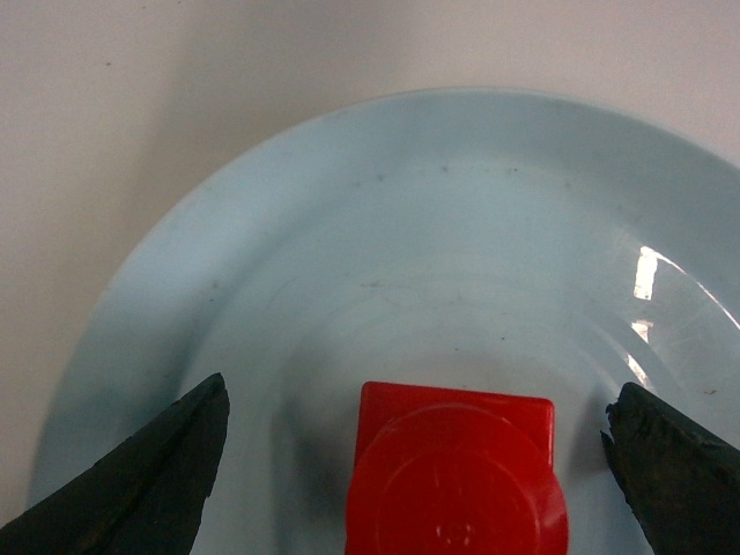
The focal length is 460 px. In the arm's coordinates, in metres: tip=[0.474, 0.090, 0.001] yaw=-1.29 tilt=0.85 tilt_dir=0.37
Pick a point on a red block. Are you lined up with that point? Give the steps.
Red block: at (457, 474)
Spot straight below the gripper: (422, 390)
Offset right in the image ~ 0.006 m
Offset up in the image ~ -0.014 m
Image right, in the arm's axes = (cos(yaw), sin(yaw)) = (cos(-1.29), sin(-1.29)) = (0.277, -0.961)
Image up, in the arm's axes = (-sin(yaw), cos(yaw)) = (0.961, 0.277)
Move = offset right * image right + offset up * image up = 0.006 * (0.277, -0.961) + (-0.014) * (0.961, 0.277) = (-0.012, -0.010) m
Goal = tip + move = (0.474, 0.090) + (-0.012, -0.010) = (0.462, 0.080) m
Distance to move = sqrt((-0.012)**2 + (-0.010)**2) = 0.016 m
Lined up (within 0.02 m)? 0.016 < 0.02, so yes
